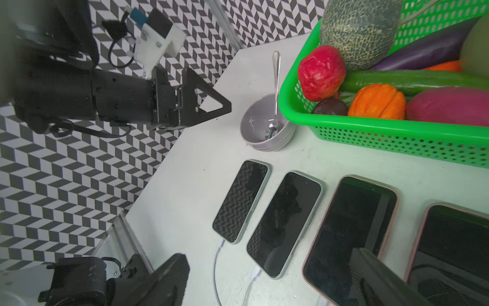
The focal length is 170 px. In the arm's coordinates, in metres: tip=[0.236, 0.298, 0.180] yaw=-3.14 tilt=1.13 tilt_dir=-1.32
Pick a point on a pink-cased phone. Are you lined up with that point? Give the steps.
Pink-cased phone: at (362, 179)
Going straight down, the gripper lands at: (317, 273)
Gap right in the picture ≈ 0.083 m
Gap up in the picture ≈ 0.102 m
Picture right, in the arm's axes = (cos(yaw), sin(yaw)) = (cos(-3.14), sin(-3.14)) = (-1.000, -0.002)
Picture up, in the arm's axes = (-sin(yaw), cos(yaw)) = (0.002, -1.000)
Move = gap right · picture right + gap up · picture up = 0.083 · (-1.000, -0.002) + 0.102 · (0.002, -1.000) = (-0.083, -0.102) m
Goal = tip + move = (0.236, 0.298) + (-0.083, -0.102) = (0.153, 0.196) m
Length of the move = √((-0.083)² + (-0.102)²) = 0.132 m
Lined up (within 0.02 m)? 0.132 ≥ 0.02, so no
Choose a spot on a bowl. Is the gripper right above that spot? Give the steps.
Bowl: at (257, 119)
Going straight down, the gripper lands at: (317, 273)
Gap right in the picture ≈ -0.071 m
Gap up in the picture ≈ 0.274 m
Picture right, in the arm's axes = (cos(yaw), sin(yaw)) = (cos(-3.14), sin(-3.14)) = (-1.000, -0.002)
Picture up, in the arm's axes = (-sin(yaw), cos(yaw)) = (0.002, -1.000)
Move = gap right · picture right + gap up · picture up = -0.071 · (-1.000, -0.002) + 0.274 · (0.002, -1.000) = (0.072, -0.274) m
Goal = tip + move = (0.236, 0.298) + (0.072, -0.274) = (0.308, 0.024) m
Length of the move = √(0.072² + (-0.274)²) = 0.283 m
Lined up (within 0.02 m)? 0.283 ≥ 0.02, so no
